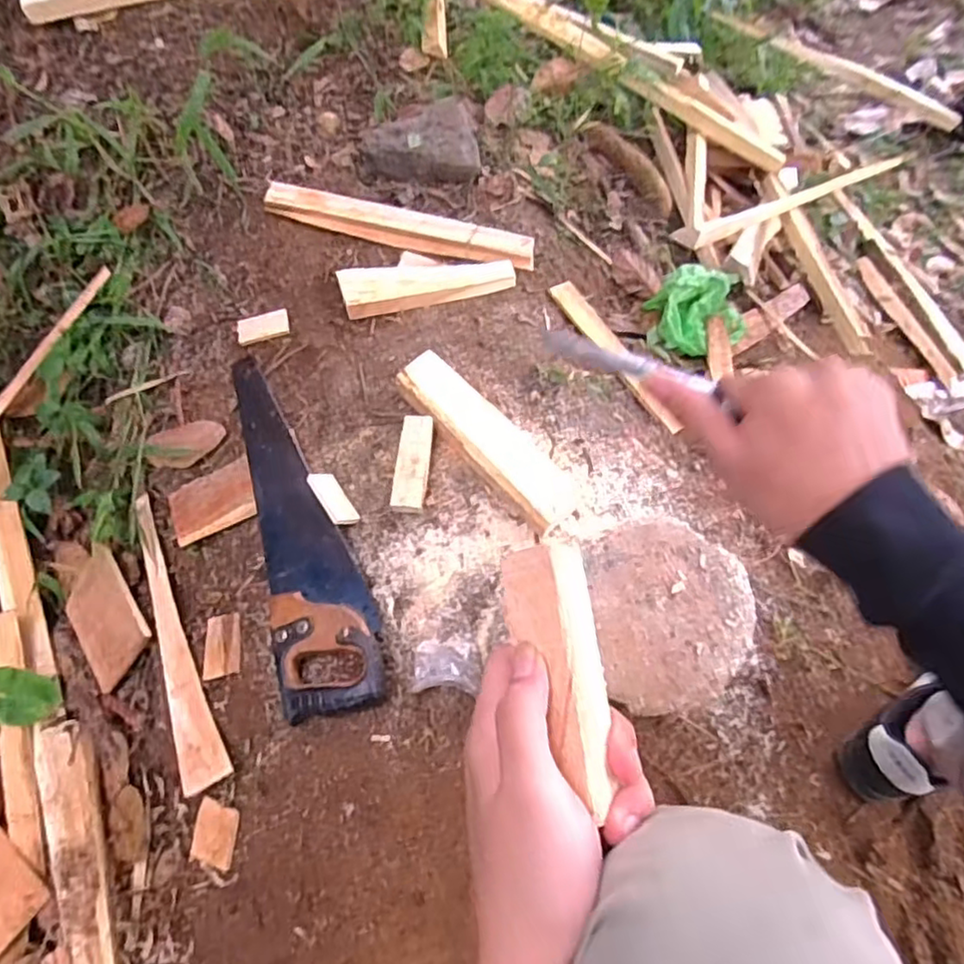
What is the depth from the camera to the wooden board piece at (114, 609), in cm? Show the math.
Opposite edges: (95, 544), (108, 693)
True size parallel to the image plane ≈ 19.6 cm
Size in the image = √((108 - 95)² + (693 - 544)²) = 150 px
Focal length ≈ 670 px
Depth = focal length · true size / size in the image = 670 · 19.6 / 150 = 87.5 cm
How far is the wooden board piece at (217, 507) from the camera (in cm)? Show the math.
Opposite edges: (171, 520), (252, 485)
True size parallel to the image plane ≈ 11.4 cm
Size in the image = √((252 - 171)² + (520 - 485)²) = 88 px
Depth = focal length · true size / size in the image = 670 · 11.4 / 88 = 86.8 cm
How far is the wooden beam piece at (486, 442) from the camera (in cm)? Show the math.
Opposite edges: (411, 361), (568, 519)
True size parallel to the image plane ≈ 27.2 cm
Size in the image = √((568 - 411)² + (519 - 361)²) = 223 px
Depth = focal length · true size / size in the image = 670 · 27.2 / 223 = 81.7 cm
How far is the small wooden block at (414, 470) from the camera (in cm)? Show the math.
Opposite edges: (421, 415), (405, 512)
True size parallel to the image plane ≈ 11.8 cm
Size in the image = √((421 - 405)² + (512 - 415)²) = 98 px
Depth = focal length · true size / size in the image = 670 · 11.8 / 98 = 80.7 cm
